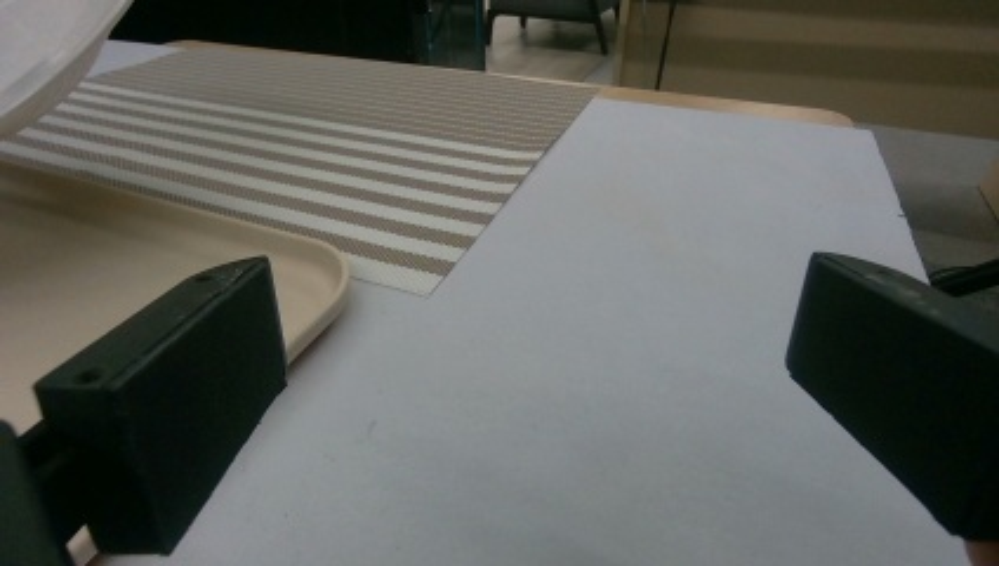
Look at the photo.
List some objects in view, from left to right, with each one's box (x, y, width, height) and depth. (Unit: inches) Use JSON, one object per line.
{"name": "striped placemat", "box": [0, 47, 596, 248], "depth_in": 12.4}
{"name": "beige plastic tray", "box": [0, 163, 349, 269], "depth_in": 9.3}

